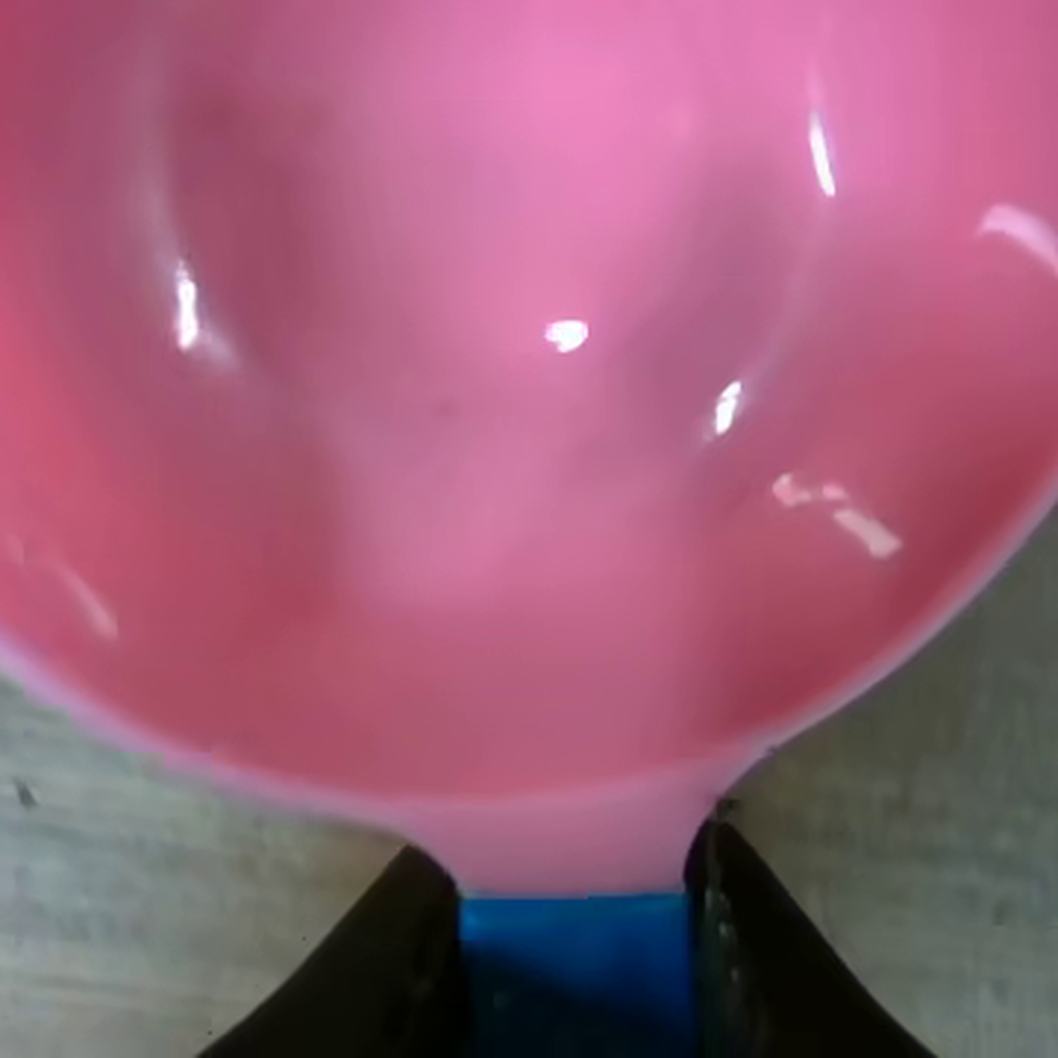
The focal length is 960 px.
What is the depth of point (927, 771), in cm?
9.9
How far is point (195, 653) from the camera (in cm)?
8.4
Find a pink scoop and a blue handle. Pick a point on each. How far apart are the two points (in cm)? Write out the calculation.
Pink scoop: at (448, 380), depth ≈ 8.3 cm
Blue handle: at (577, 965), depth ≈ 7.5 cm
Gap across the image ≈ 4.9 cm
Depth gap = 8.3 − 7.5 = 0.8 cm
Straight-line distance = √(gap across the image² + depth gap²) = √(4.9² + 0.8²) = 5.0 cm
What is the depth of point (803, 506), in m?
0.087
